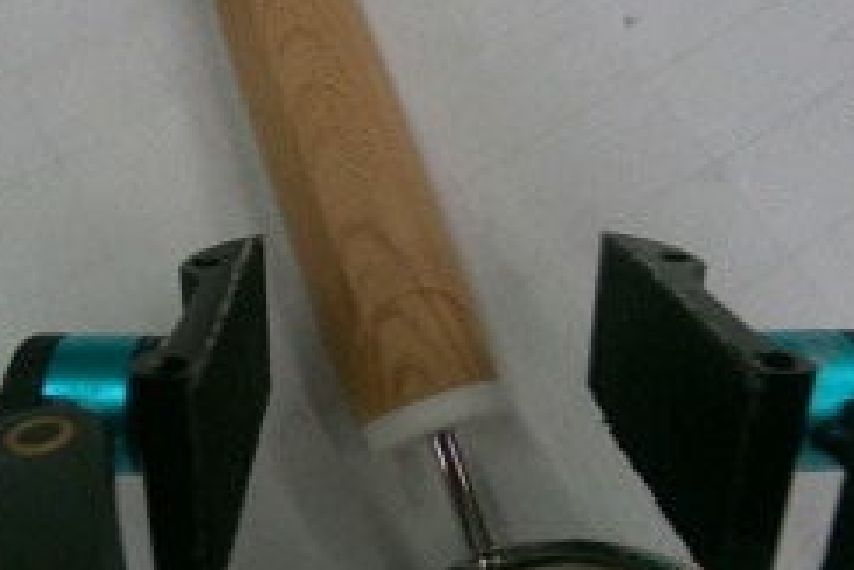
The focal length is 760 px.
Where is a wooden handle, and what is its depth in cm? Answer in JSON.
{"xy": [362, 215], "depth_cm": 10.2}
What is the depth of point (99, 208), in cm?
12.5
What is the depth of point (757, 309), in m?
0.120
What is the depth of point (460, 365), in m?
0.096
